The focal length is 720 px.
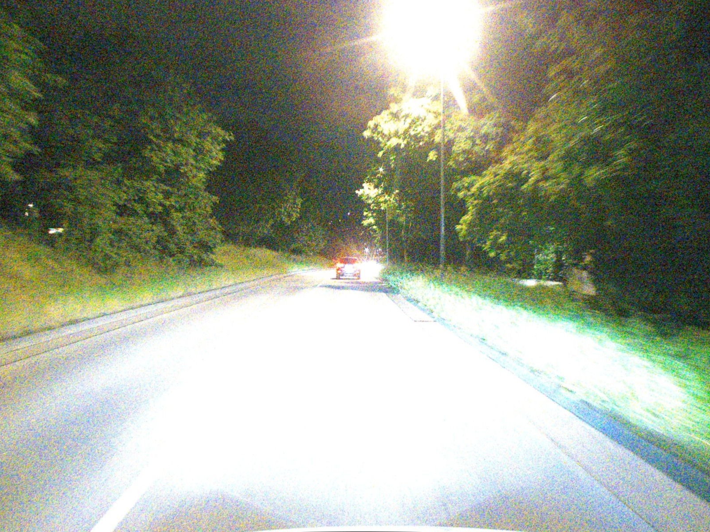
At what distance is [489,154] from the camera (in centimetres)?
2631

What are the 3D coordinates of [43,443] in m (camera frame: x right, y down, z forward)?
(-2.50, 1.35, 5.76)

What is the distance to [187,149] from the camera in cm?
2426

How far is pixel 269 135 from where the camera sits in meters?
55.7

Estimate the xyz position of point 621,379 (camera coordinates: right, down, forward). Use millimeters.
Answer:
(2543, 1027, 6815)

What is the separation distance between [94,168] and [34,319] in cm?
1204

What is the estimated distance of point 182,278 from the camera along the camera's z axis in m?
23.8

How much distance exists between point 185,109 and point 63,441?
19.1 m

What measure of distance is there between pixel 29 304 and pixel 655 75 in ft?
34.3

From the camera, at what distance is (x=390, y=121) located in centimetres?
2866

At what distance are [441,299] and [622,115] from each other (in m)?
10.2

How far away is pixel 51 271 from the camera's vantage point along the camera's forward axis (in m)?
18.1

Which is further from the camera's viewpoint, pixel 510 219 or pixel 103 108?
pixel 103 108

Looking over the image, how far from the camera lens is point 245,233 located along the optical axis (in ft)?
187

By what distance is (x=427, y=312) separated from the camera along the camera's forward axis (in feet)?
66.9

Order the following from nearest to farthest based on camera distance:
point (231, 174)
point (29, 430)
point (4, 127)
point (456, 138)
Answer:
point (29, 430)
point (4, 127)
point (456, 138)
point (231, 174)

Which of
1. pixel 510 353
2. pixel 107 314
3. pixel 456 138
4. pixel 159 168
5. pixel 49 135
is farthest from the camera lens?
pixel 456 138

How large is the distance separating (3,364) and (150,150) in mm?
14791

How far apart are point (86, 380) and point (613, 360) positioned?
598 cm

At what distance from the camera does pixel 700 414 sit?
520 centimetres

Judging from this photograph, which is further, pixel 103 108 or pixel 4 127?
pixel 103 108

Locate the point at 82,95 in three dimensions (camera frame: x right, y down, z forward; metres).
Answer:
(-8.40, -5.03, 22.11)

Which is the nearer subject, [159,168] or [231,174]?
[159,168]
